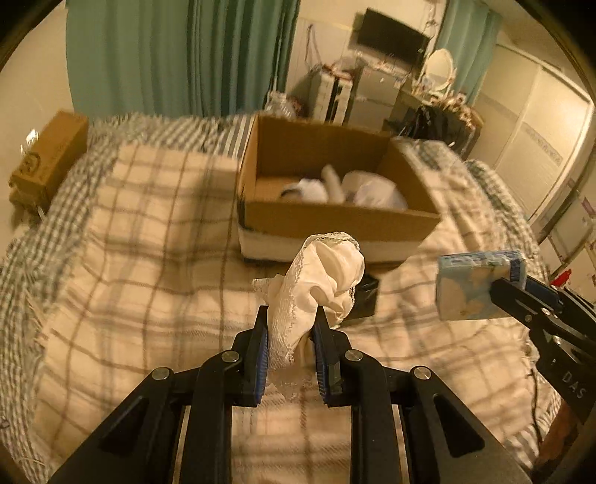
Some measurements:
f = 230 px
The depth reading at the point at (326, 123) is 0.29 metres.
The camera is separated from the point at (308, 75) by 1.64 metres.
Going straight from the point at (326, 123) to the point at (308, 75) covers 1.99 metres.
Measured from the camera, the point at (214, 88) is 1.65 metres away.
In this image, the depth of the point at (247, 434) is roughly 0.14 metres.
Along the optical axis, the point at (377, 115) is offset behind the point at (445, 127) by 0.63 metres.
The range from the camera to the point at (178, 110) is 1.49 metres.
